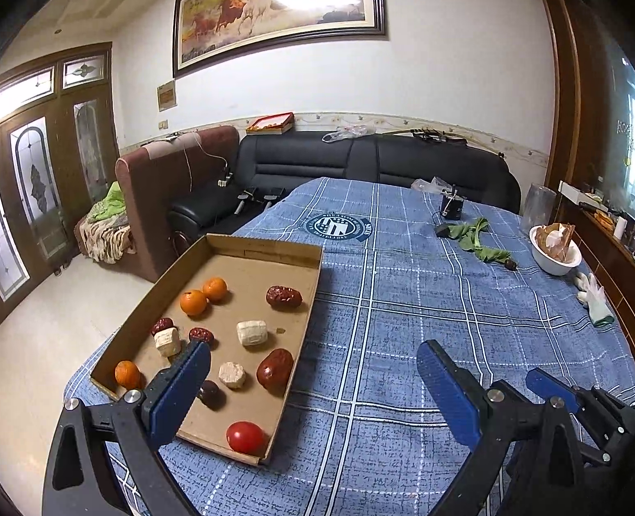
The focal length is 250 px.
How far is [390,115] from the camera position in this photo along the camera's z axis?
1394mm

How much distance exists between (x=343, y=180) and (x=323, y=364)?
24.79 inches

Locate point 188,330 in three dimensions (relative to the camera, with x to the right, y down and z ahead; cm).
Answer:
(-15.8, 8.8, 27.1)

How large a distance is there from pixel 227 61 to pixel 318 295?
2.14 metres

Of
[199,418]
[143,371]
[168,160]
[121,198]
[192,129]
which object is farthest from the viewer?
[192,129]

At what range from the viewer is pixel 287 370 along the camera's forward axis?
220 millimetres

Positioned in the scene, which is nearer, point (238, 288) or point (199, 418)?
point (199, 418)

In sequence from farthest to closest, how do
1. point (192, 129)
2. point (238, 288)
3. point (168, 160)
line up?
point (192, 129) → point (168, 160) → point (238, 288)

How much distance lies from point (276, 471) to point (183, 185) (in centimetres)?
164.7

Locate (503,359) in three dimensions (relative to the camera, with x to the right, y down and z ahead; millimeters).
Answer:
(235, 124, 236)

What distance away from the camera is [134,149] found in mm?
2303

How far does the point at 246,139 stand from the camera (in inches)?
63.37

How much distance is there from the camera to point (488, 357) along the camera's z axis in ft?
0.79

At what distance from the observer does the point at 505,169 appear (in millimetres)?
1097

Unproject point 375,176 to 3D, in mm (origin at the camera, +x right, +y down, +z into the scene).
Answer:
(327, -466, 1359)

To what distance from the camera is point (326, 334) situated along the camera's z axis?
11.29 inches

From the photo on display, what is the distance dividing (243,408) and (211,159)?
5.678ft

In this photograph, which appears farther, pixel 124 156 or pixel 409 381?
pixel 124 156

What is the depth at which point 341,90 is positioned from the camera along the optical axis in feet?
4.64

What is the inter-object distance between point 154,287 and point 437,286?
0.40m

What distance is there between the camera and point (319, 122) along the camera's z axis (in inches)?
61.81

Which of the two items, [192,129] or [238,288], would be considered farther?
[192,129]

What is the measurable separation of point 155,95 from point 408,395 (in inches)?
120.14
